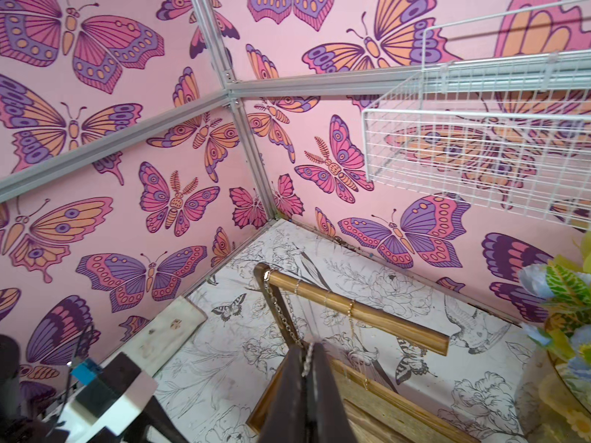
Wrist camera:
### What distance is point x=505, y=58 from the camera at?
27.3 cm.

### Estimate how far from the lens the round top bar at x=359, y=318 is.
26.3 cm.

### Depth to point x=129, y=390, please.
21.1 cm.

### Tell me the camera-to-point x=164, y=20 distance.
56.1 cm.

